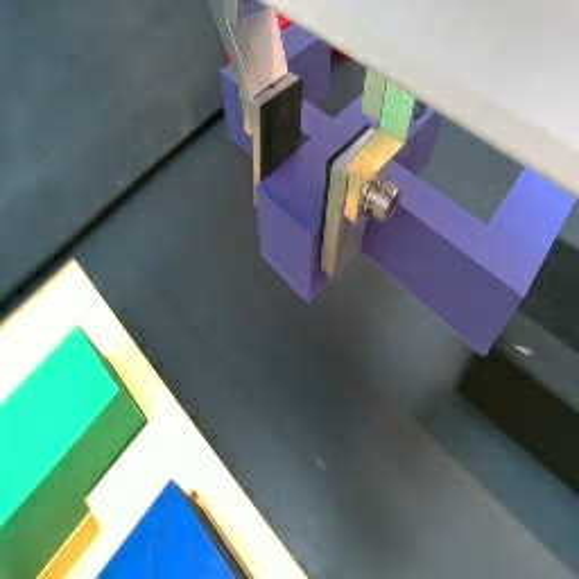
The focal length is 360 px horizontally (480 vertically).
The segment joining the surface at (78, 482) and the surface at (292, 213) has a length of 12.0cm.
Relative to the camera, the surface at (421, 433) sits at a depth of 20.3cm.
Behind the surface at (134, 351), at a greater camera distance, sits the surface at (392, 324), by 5.5cm.
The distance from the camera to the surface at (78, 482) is 14.3cm.
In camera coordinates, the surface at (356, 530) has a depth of 18.4cm.
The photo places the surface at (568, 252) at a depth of 20.5cm.
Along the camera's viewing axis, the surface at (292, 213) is 14.4cm out.
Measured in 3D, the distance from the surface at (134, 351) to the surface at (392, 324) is 15.9cm.
